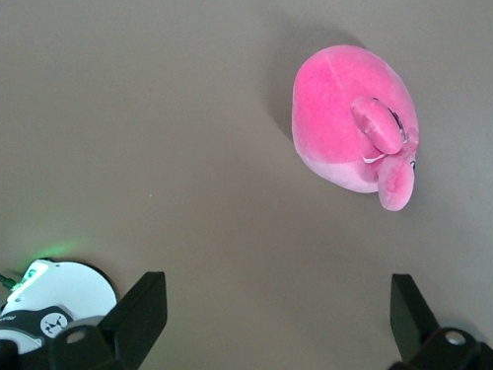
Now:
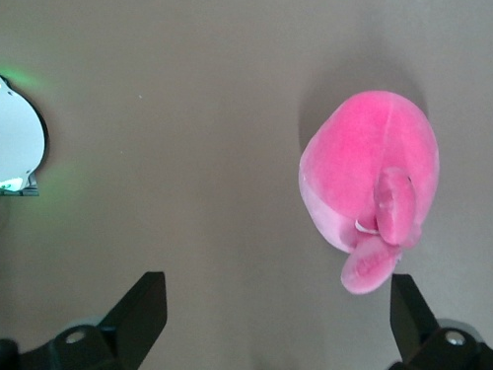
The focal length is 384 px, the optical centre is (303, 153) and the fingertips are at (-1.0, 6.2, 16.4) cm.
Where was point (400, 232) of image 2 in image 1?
[393, 138]
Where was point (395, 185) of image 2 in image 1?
[364, 108]
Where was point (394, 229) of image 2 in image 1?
[387, 140]
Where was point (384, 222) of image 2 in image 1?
[377, 141]
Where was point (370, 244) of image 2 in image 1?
[384, 166]
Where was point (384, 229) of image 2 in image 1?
[382, 146]
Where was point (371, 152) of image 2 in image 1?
[336, 101]
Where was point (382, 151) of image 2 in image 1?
[343, 95]
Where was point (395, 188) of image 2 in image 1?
[366, 111]
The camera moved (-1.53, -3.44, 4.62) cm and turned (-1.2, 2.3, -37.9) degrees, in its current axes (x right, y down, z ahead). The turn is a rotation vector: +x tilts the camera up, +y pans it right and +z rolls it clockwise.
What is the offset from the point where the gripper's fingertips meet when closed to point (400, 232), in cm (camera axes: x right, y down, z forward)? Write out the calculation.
Same point in image 1: (393, 138)
Lens distortion: small
Without the rotation = (393, 138) rotated by (1.2, -2.3, 37.9) degrees = (371, 184)
Shift in y = 184 − 232 = -48 px
Pixels from centre = 184 − 153 = 31 px
Depth = (focal length × move down − pixels from centre × move ahead) ÷ shift = (384 × (-3.44) − 31 × 4.62) ÷ (-48) = (-1320.96 − 143.22) ÷ (-48) = -1464.18 ÷ (-48) = 30.5 cm
Right of the camera = (x − centre x) × depth ÷ focal length = (400 − 303) × 30.5 ÷ 384 = 7.7 cm
Down from the camera = (y − centre y) × depth ÷ focal length = (232 − 153) × 30.5 ÷ 384 = 6.3 cm
Offset = (right, down, depth) − fingertips = (7.7, 6.3, 30.5) − (-1.0, 6.2, 16.4) = (8.7, 0.1, 14.1) cm
If I closed now, would that point be between the fingertips? no
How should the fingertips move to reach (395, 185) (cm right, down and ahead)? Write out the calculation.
Same point in image 1: (364, 108)
Lens distortion: small
Without the rotation = (364, 108) rotated by (1.2, -2.3, 37.9) degrees = (367, 143)
Shift in y = 143 − 185 = -42 px
Pixels from centre = 143 − 153 = -10 px
Depth = (focal length × move down − pixels from centre × move ahead) ÷ shift = (384 × (-3.44) − (-10) × 4.62) ÷ (-42) = (-1320.96 − (-46.2)) ÷ (-42) = -1274.76 ÷ (-42) = 30.4 cm
Right of the camera = (x − centre x) × depth ÷ focal length = (395 − 303) × 30.4 ÷ 384 = 7.3 cm
Down from the camera = (y − centre y) × depth ÷ focal length = (185 − 153) × 30.4 ÷ 384 = 2.5 cm
Offset = (right, down, depth) − fingertips = (7.3, 2.5, 30.4) − (-1.0, 6.2, 16.4) = (8.3, -3.7, 14.0) cm
If I closed now, would that point be between the fingertips? no
